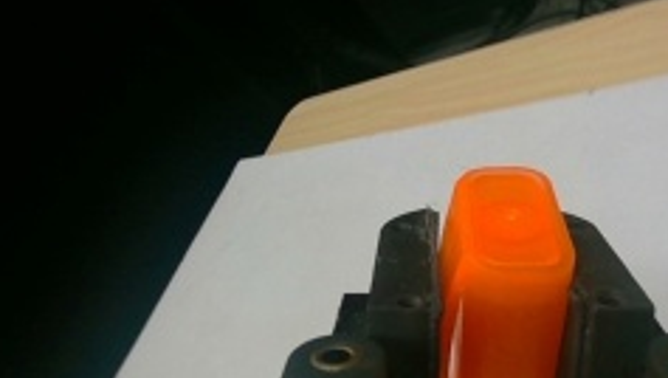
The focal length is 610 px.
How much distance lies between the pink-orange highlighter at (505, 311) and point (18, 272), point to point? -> 45.4 in.
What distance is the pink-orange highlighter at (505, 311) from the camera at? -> 3.1 in.
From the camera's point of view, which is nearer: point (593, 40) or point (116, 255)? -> Point (593, 40).
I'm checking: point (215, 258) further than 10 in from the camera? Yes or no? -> Yes.
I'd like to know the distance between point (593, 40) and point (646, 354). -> 15.2 in.
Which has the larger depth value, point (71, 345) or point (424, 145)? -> Point (71, 345).
